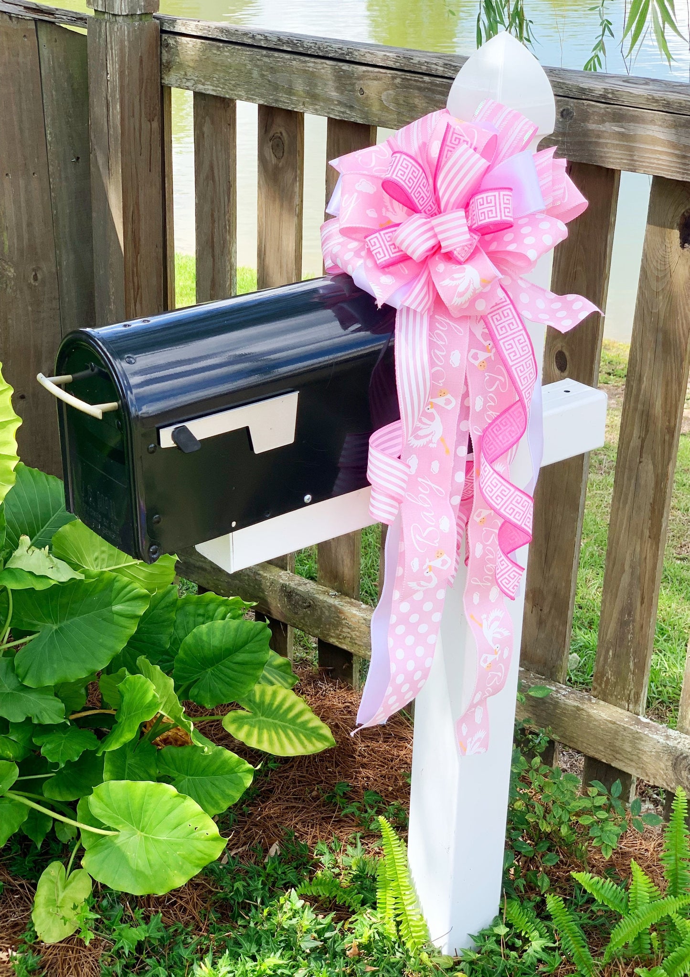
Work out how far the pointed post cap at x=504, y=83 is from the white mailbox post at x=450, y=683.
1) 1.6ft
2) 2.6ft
2
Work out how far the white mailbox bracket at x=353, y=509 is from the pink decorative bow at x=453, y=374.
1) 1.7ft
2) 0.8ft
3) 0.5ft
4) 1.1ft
2
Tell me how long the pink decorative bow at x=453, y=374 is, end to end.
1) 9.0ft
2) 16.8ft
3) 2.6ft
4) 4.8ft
3
